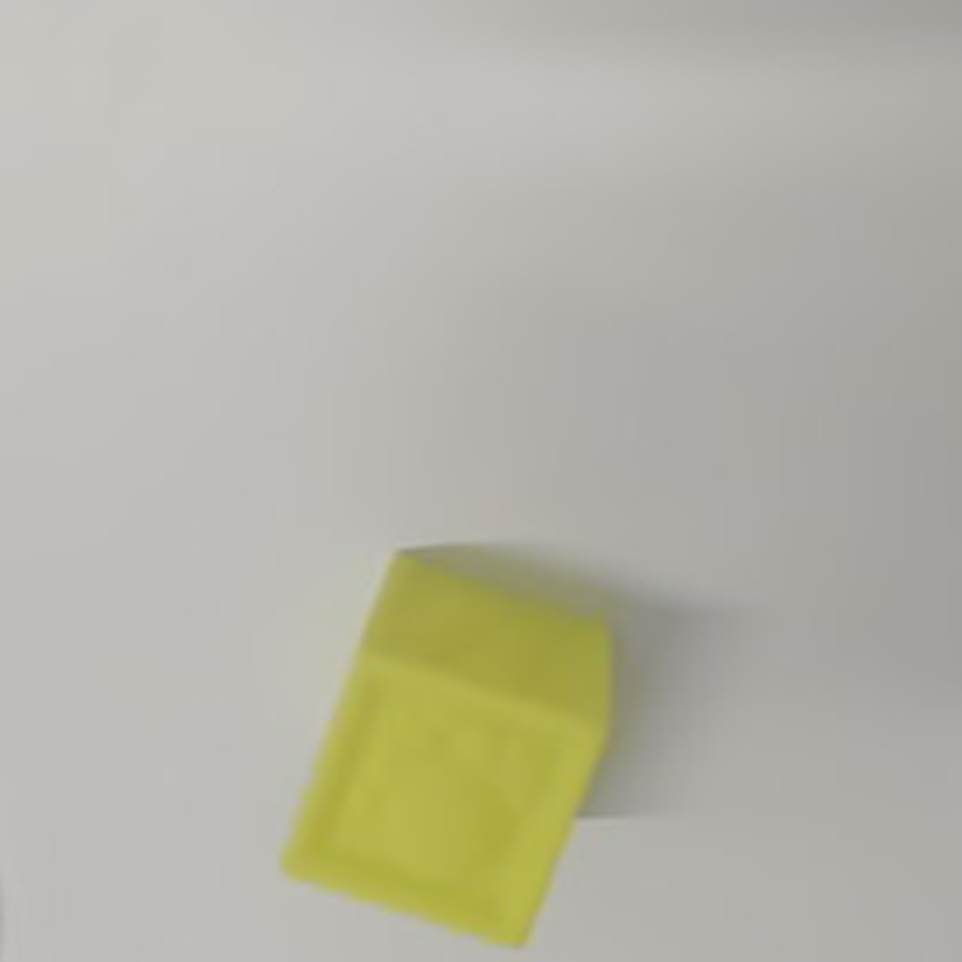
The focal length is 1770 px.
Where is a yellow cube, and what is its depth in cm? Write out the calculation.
Pixel: (463, 750)
Edge pixels: (403, 910), (521, 591)
Span in pixels = √((521 − 403)² + (910 − 591)²) = 340 px
Physical span ≈ 7.2 cm
Distance = focal length × physical span ÷ span in pixels = 1770 × 7.2 ÷ 340 = 37.5 cm
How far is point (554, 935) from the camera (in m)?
0.432
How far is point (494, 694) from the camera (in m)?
0.362
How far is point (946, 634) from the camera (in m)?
0.416
